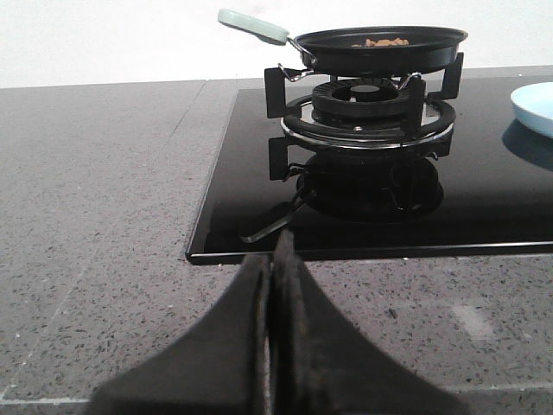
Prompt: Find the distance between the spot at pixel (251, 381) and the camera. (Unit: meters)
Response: 0.062 m

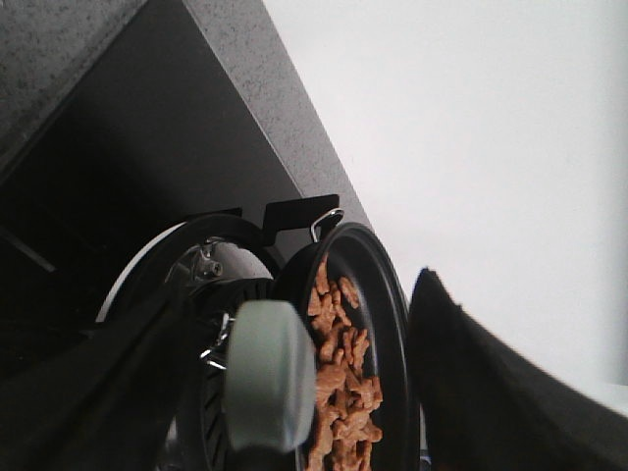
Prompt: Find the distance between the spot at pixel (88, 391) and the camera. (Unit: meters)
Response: 0.070 m

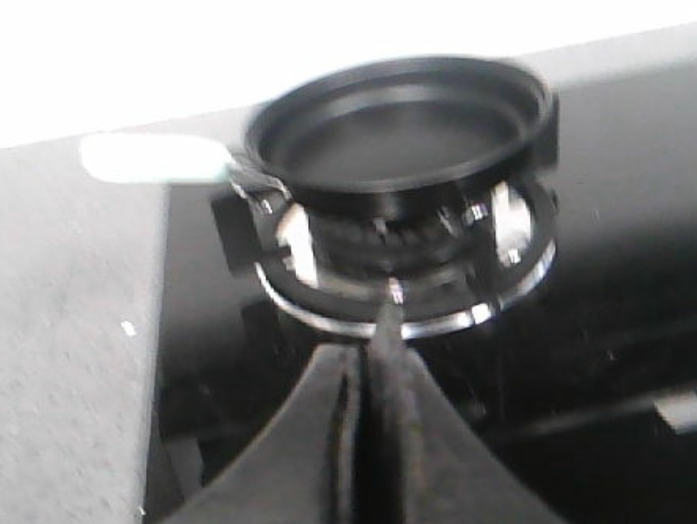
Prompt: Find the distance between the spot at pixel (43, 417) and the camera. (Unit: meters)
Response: 0.391 m

